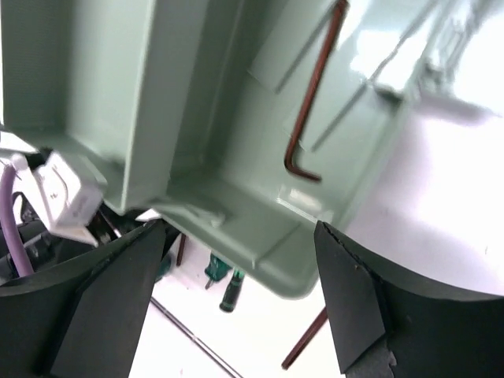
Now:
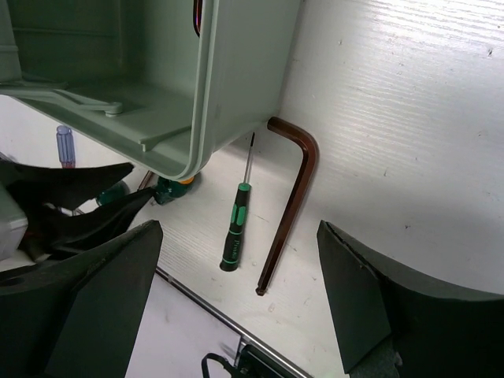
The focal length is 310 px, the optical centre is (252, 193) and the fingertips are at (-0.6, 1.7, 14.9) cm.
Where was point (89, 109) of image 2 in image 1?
[204, 221]
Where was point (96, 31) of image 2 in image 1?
[192, 134]
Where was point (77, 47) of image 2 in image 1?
[178, 147]
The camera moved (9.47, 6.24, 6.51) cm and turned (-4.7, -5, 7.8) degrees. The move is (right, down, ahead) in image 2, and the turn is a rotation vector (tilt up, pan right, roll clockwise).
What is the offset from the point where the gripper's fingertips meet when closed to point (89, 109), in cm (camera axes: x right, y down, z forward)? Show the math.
Match in image 1: (204, 221)
Lens distortion: small
Without the rotation = (204, 221) rotated by (4.7, 5, -7.8) degrees = (234, 200)
Shift in x = 234 - 89 = 145 px
Pixels from centre = 234 - 252 = -18 px
Depth = (focal length × move right - pixels from centre × move ahead) / shift = (310 × 9.47 - (-18) × 6.51) / 145 = (2935.7 - (-117.18)) / 145 = 3052.88 / 145 = 21.1 cm
Right of the camera = (x - centre x) × depth / focal length = (89 - 252) × 21.1 / 310 = -11.1 cm
Down from the camera = (y - centre y) × depth / focal length = (109 - 193) × 21.1 / 310 = -5.7 cm
From the fingertips = (right, down, depth) - fingertips = (-11.1, -5.7, 21.1) - (-0.6, 1.7, 14.9) = (-10.5, -7.4, 6.2) cm
Between the fingers? no
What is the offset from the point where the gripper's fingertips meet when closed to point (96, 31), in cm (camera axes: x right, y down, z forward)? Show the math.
Match in image 1: (192, 134)
Lens distortion: small
Without the rotation = (192, 134) rotated by (4.7, 5, -7.8) degrees = (210, 115)
Shift in x = 210 - 96 = 114 px
Pixels from centre = 210 - 252 = -42 px
Depth = (focal length × move right - pixels from centre × move ahead) / shift = (310 × 9.47 - (-42) × 6.51) / 114 = (2935.7 - (-273.42)) / 114 = 3209.12 / 114 = 28.2 cm
Right of the camera ≈ -14.4 cm
Down from the camera ≈ -15.0 cm
From the fingertips = (right, down, depth) - fingertips = (-14.4, -15.0, 28.2) - (-0.6, 1.7, 14.9) = (-13.8, -16.7, 13.3) cm
Between the fingers? no
